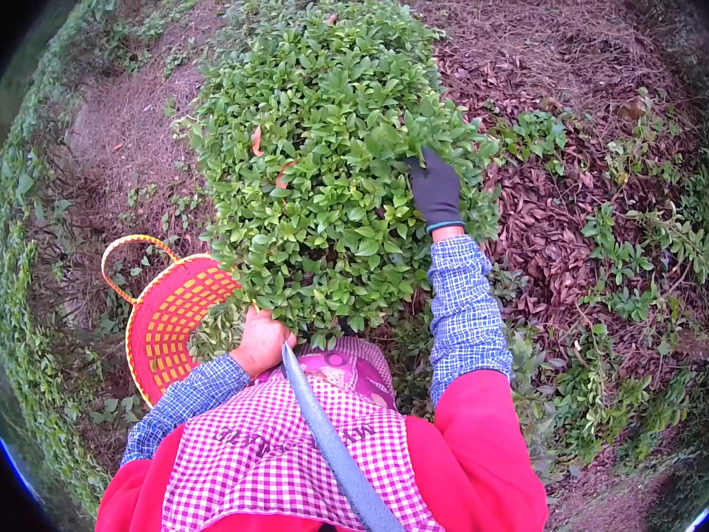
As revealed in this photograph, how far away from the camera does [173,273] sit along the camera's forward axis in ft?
1.717

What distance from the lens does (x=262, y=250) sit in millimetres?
471

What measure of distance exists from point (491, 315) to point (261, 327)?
364mm

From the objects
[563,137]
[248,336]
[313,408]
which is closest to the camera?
[313,408]

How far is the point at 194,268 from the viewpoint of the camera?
556 millimetres

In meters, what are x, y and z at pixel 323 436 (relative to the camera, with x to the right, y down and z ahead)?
(-0.035, 0.173, 0.237)

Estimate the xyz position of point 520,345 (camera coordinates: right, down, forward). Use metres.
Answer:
(0.421, 0.210, 0.584)

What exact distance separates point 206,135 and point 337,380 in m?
0.537

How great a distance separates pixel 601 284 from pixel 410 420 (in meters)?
1.116

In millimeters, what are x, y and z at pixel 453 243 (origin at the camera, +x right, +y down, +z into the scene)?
(140, -32, 366)

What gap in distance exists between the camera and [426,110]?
1.363 ft

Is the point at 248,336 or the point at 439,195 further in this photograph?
the point at 248,336

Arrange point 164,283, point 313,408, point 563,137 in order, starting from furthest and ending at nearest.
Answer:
point 563,137
point 164,283
point 313,408

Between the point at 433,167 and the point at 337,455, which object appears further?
the point at 433,167

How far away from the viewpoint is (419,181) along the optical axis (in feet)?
1.305

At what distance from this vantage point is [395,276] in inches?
19.40

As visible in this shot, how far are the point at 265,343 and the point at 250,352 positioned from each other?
3.0 centimetres

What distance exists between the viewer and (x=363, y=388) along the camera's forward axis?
44.0 centimetres

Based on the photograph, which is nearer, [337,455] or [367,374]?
[337,455]

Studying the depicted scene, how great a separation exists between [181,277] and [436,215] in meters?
0.569

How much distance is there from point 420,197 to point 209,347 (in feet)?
2.372

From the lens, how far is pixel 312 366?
0.463 m

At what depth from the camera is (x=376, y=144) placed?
41.6 centimetres
